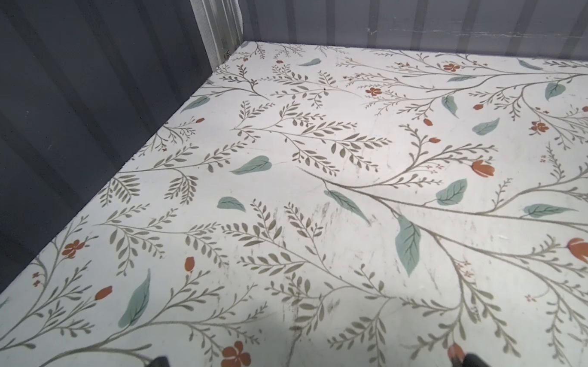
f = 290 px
Prompt: Distance from camera to the spot at pixel (x=96, y=145): does it exceed 500 millimeters? Reply YES or NO.
Response: NO

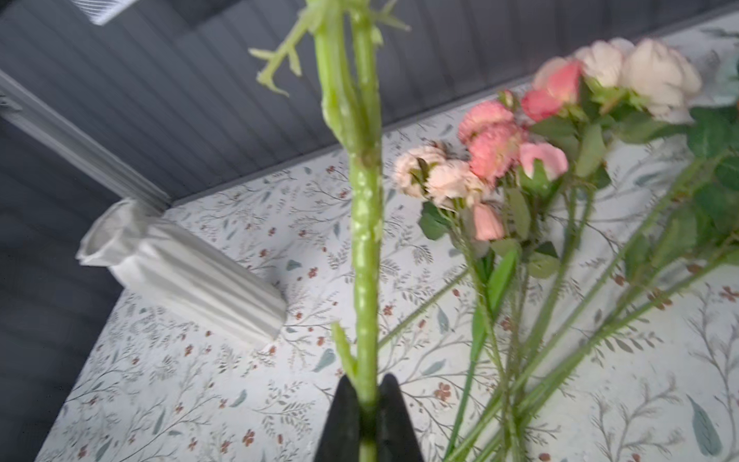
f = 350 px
Prompt: Distance from camera to the spot at pixel (x=180, y=327): does it exceed 390 millimeters? Reply YES or NO.
Response: YES

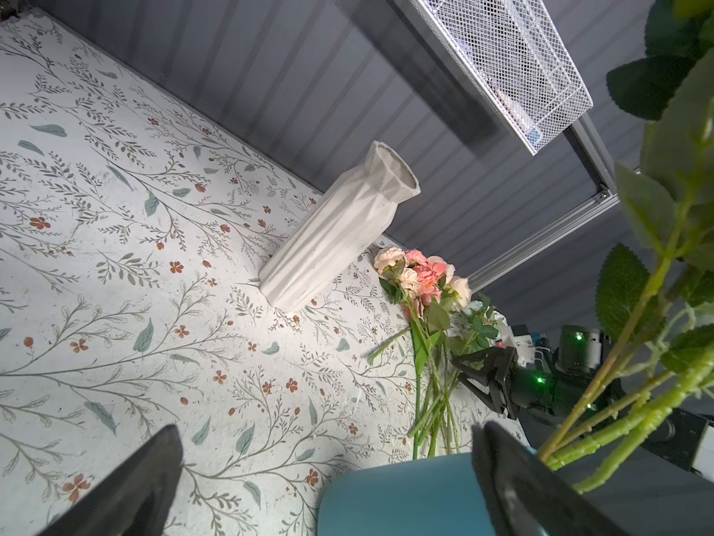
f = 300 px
Prompt: Distance from camera to the spot at pixel (x=472, y=194): does it exceed 1600 millimeters? Reply YES or NO.
Response: NO

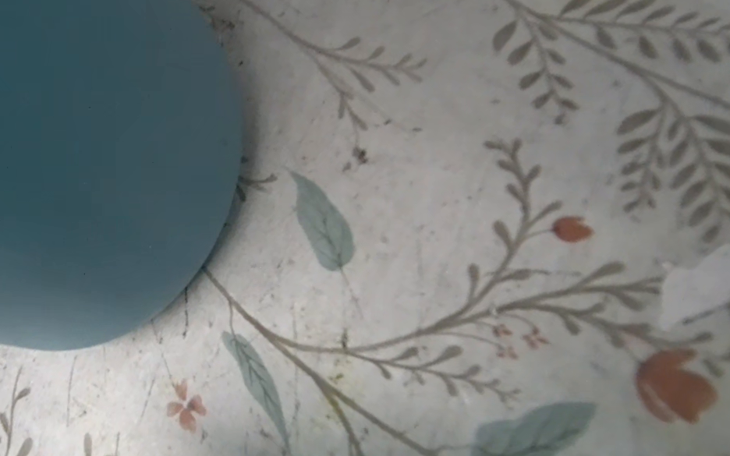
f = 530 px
Prompt: Distance from camera to the spot at pixel (x=455, y=409): does it exceed 50 millimeters? Reply YES or NO.
Response: YES

